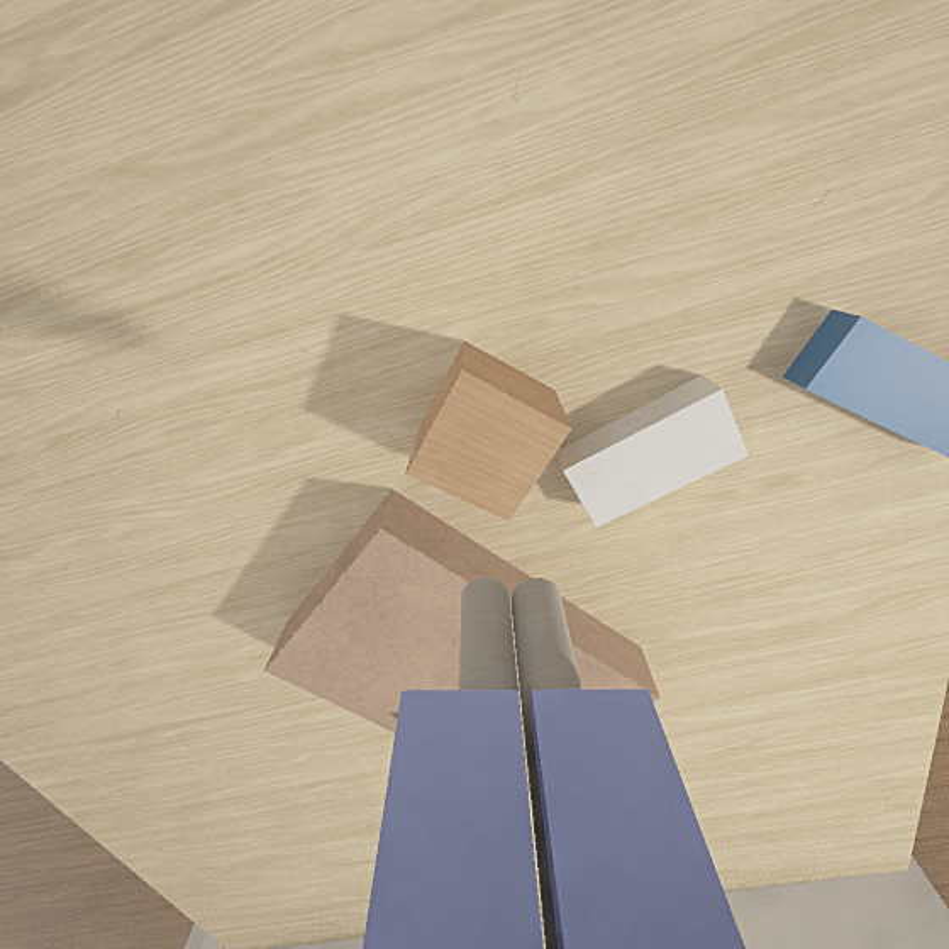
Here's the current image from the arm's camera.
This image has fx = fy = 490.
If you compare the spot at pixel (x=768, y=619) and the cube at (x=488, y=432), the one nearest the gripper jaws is the cube at (x=488, y=432).
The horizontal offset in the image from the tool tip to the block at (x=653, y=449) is 8.9 cm right.
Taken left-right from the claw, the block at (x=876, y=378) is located 19.9 cm right.
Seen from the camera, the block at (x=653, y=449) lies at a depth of 27.0 cm.
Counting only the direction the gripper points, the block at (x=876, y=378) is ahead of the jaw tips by 14.1 cm.
